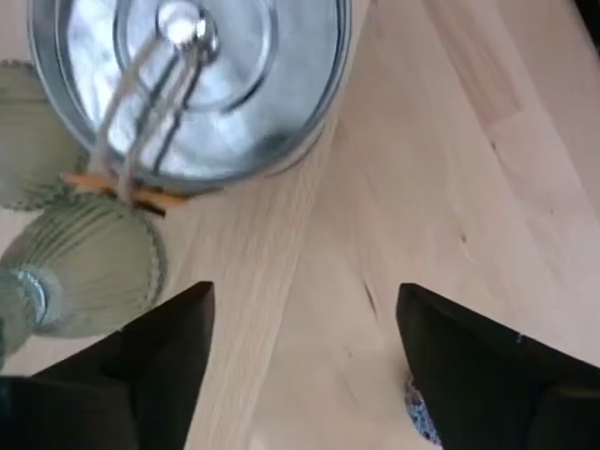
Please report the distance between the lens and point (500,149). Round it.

33 centimetres

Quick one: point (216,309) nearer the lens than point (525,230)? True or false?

true

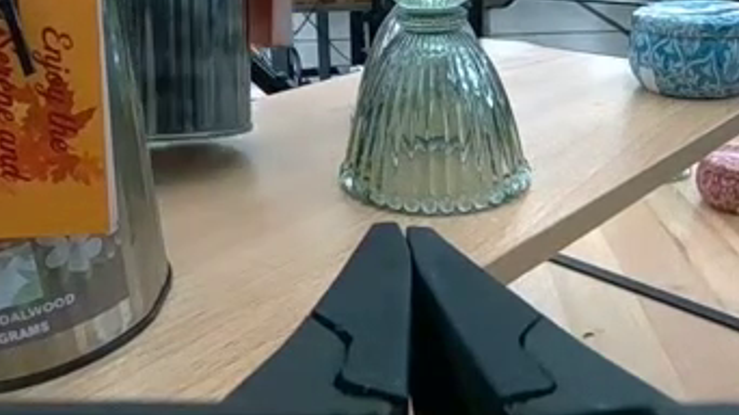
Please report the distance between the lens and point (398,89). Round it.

24 centimetres

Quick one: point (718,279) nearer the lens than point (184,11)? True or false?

false

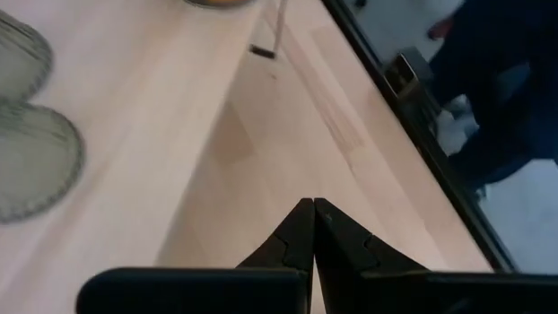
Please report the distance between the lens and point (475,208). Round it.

35 centimetres

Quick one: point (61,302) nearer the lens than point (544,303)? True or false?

false

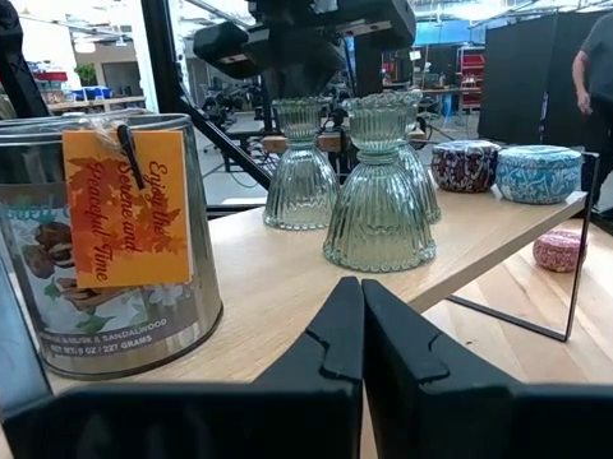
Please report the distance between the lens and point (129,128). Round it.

13 centimetres

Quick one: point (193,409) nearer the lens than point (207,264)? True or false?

true

